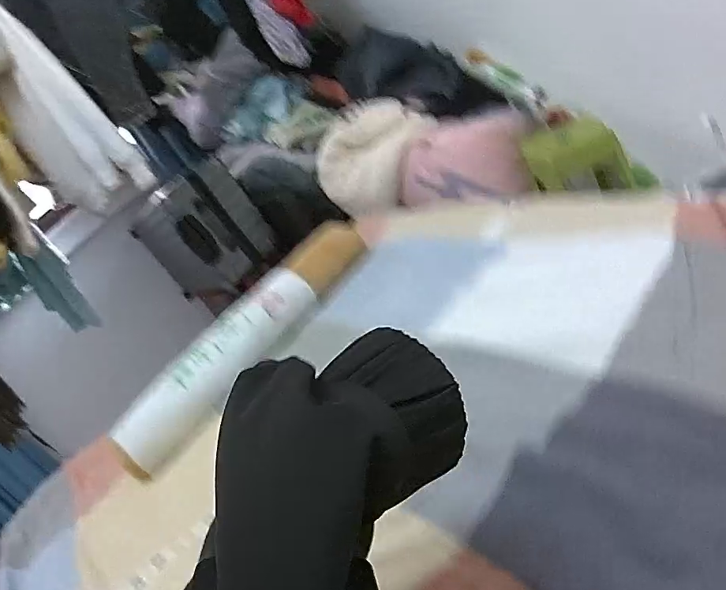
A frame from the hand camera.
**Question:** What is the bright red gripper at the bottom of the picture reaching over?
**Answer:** The gripper is black, not red; it's over a colour-block cover.

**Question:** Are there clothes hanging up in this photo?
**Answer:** Yes, some clothes are hanging up on the left.

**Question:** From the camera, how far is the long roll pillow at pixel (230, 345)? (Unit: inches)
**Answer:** 21.6

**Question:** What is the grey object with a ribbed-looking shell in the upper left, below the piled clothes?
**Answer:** A suitcase

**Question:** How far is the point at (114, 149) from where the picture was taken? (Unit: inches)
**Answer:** 36.7

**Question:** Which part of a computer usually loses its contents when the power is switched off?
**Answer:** The RAM

